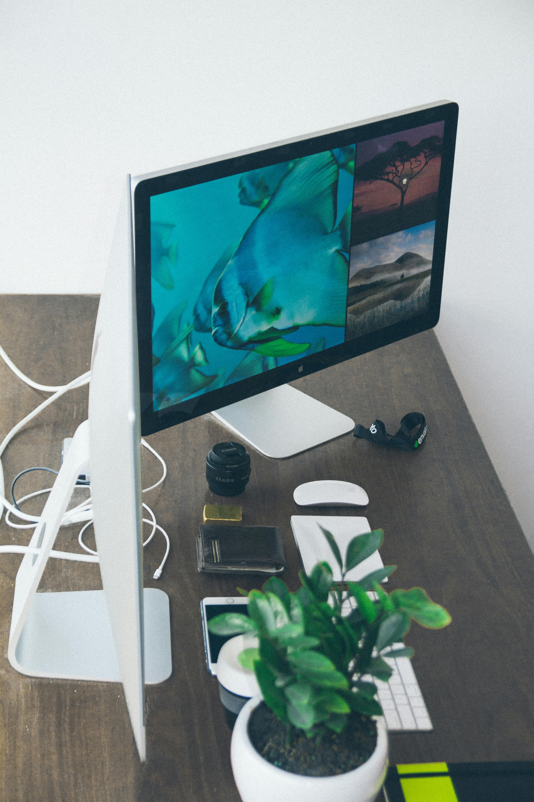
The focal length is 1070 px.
Is the white keyboard in excess of 3.2 m from the lens?
No
Depth reading at the computer monitor at 288,269? Reply in plain English.
The depth is 1.46 m.
Is pixel 72,252 less than 1.3 m from the camera?
No
More than 0.63 m between the camera and the white aluminum stand at 74,613?
Yes
Pick the nearer of pixel 34,492 and pixel 532,32. Reply in plain English.
It looks like pixel 34,492 is nearer.
So how far away from us is pixel 467,453 in this picture? Reply in plain English.
Roughly 1.65 m.
